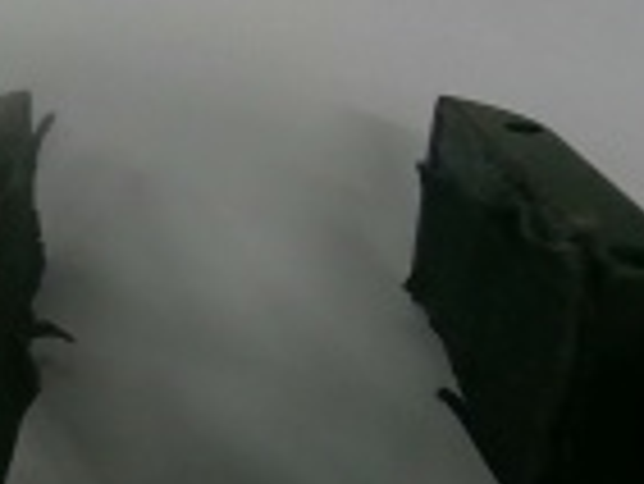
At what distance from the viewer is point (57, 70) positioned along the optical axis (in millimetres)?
150

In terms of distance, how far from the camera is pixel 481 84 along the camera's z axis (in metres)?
0.162

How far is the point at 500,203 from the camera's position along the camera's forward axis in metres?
0.092

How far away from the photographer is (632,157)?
0.163 meters

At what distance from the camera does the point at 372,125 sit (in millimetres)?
157

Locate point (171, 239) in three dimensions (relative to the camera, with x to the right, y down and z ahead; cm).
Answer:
(-2.2, 0.0, 14.7)

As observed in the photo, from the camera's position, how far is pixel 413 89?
0.525ft

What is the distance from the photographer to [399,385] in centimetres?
14.8

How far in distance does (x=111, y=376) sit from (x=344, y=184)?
45 millimetres

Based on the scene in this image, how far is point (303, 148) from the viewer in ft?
0.506

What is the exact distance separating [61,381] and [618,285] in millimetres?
86

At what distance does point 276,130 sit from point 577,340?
0.083m

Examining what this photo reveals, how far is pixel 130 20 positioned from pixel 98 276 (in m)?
0.042

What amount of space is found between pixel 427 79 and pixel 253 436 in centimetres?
6.1

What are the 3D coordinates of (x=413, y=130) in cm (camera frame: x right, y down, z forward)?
(1.3, -1.8, 15.8)

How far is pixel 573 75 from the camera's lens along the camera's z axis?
0.165m

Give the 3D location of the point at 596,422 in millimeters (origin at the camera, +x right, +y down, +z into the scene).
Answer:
(20, 13, 82)
